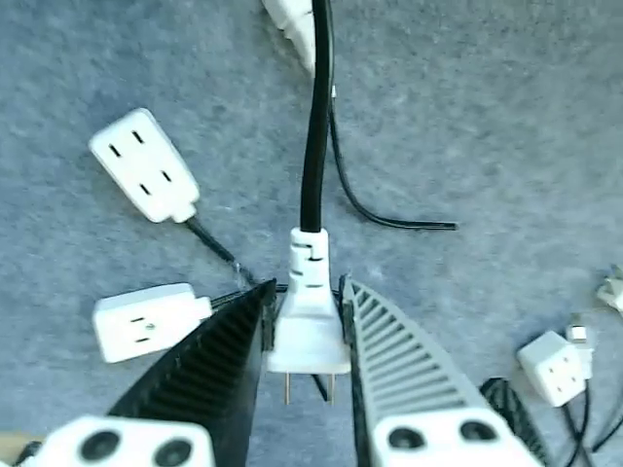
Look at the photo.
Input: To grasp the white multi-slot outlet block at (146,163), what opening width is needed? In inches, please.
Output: Probably around 1.2 in.
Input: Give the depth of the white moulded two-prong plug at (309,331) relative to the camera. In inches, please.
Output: Approximately 4.8 in.
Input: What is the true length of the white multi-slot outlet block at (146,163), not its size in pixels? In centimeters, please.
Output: It's 5.4 cm long.
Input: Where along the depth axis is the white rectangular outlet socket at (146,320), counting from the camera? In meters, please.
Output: It's roughly 0.230 m from the lens.
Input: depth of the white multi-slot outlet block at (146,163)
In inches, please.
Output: The camera is 8.1 in from the white multi-slot outlet block at (146,163).
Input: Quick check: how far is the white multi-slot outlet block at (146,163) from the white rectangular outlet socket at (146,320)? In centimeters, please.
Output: That's roughly 8.2 cm.
